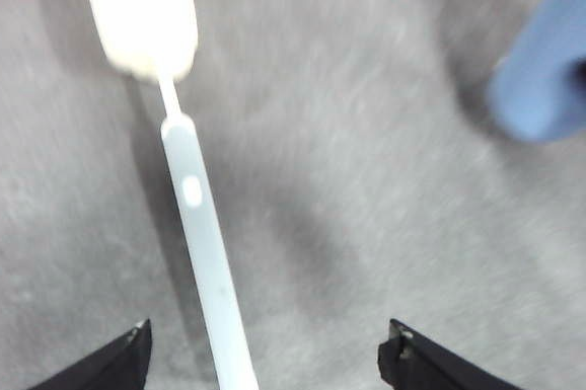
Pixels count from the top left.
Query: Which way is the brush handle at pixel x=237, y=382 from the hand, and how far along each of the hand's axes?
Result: 0.7 inches left; 3.0 inches down; 3.4 inches forward
